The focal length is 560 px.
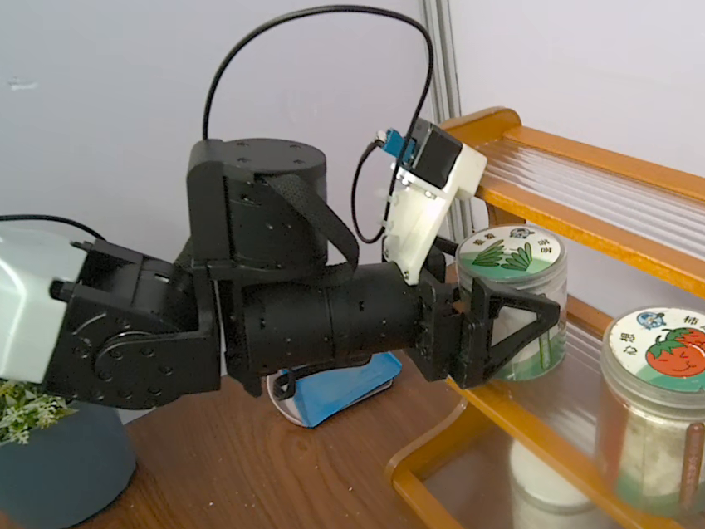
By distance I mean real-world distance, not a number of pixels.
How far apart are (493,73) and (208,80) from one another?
0.343 meters

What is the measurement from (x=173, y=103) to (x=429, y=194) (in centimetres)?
45.3

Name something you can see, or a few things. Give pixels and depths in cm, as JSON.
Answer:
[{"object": "tomato-lidded jar", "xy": [673, 414], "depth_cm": 25.9}, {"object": "green-lidded jar", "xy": [514, 256], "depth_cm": 40.1}]

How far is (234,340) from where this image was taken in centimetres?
35.5

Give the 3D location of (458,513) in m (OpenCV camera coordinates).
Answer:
(0.103, 0.224, 0.510)

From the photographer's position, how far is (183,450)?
69.2 cm

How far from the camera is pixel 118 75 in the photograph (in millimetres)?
698

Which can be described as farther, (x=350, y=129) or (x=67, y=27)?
(x=350, y=129)

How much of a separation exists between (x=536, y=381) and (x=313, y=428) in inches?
12.93

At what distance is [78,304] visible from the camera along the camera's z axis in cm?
31.6

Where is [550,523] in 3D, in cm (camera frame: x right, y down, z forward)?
(14.7, 18.1, 38.0)

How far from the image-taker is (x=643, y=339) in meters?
0.299

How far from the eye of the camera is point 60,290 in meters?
0.318

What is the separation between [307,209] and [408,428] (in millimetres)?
381

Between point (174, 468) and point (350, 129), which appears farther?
point (350, 129)

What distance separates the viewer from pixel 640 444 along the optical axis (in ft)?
0.909

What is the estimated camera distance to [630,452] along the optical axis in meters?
0.283
